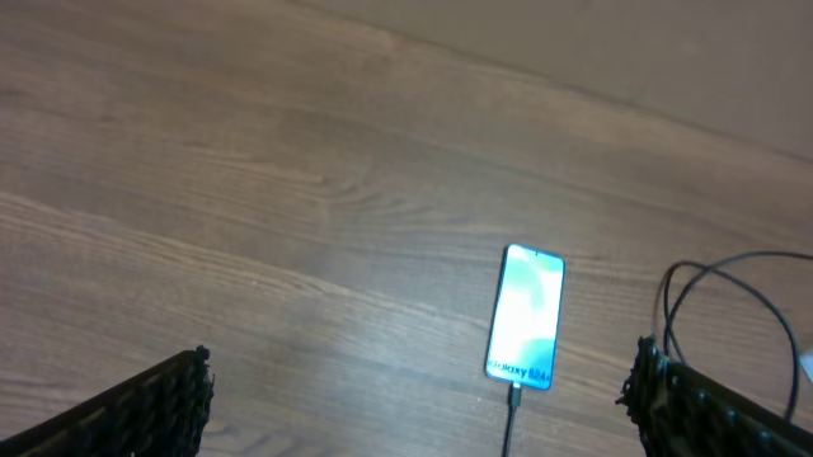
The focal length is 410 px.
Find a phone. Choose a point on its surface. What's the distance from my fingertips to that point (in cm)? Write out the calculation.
Where the fingertips would meet: at (403, 375), depth ≈ 9.5 cm
Phone: at (521, 356), depth ≈ 46.0 cm
Forward = object depth − fingertip depth = 46.0 − 9.5 = 36.5 cm
Right of the fingertips ≈ 12.8 cm
Down from the fingertips ≈ 10.8 cm
Distance = √(forward² + right² + down²) = √(36.5² + 12.8² + 10.8²) = 40.2 cm
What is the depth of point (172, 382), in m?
0.076
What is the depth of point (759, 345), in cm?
51.8
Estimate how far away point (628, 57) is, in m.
0.554
